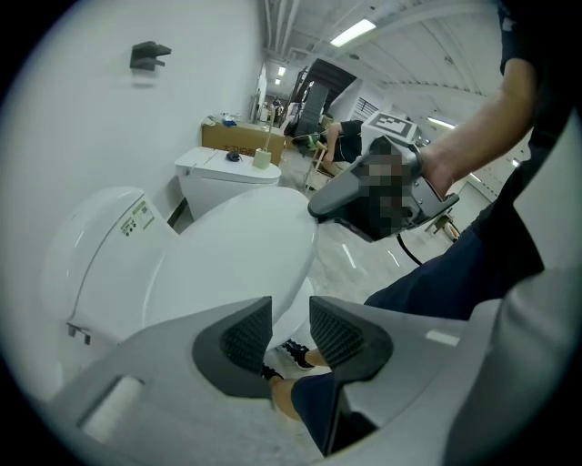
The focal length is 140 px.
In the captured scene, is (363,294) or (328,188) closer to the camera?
(328,188)

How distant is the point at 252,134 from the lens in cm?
113.7

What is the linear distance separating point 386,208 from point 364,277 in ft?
3.945

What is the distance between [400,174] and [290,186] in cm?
188.9

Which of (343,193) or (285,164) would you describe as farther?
(285,164)

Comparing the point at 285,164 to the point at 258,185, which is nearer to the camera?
the point at 258,185

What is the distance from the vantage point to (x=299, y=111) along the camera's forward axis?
3.304 m

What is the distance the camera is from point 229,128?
1.062 metres

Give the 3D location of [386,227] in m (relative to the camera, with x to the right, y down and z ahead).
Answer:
(0.129, -0.004, 0.163)

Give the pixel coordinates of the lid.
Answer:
(237, 255)

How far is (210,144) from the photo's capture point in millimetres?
1125

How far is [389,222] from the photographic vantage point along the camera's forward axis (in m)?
0.158

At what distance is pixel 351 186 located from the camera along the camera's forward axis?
141mm

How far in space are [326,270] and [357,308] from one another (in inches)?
41.84

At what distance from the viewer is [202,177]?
0.709 meters

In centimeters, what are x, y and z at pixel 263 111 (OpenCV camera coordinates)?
(-94.8, -417.2, 388.1)

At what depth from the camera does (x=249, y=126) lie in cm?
116.1

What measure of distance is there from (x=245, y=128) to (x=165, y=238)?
1.218 meters
